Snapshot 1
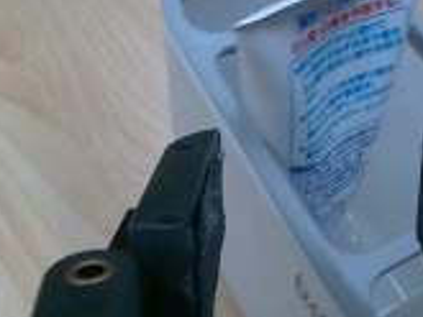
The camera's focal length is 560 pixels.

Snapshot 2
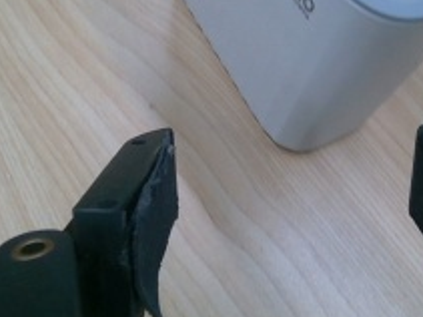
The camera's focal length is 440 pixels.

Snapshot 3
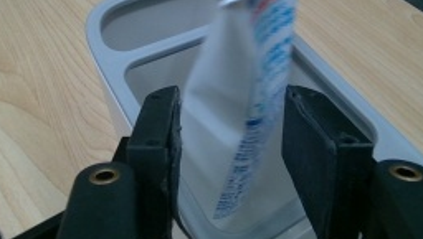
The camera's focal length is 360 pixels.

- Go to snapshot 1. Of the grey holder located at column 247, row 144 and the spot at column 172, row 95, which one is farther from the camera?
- The spot at column 172, row 95 is the farther one.
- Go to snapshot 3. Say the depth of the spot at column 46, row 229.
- Roughly 6.5 cm from the viewpoint.
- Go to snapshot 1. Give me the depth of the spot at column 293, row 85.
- It's 12.7 cm away.
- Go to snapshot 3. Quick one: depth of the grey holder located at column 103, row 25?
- Roughly 14.7 cm.
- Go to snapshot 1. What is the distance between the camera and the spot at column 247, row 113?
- I'd say 14.6 cm.
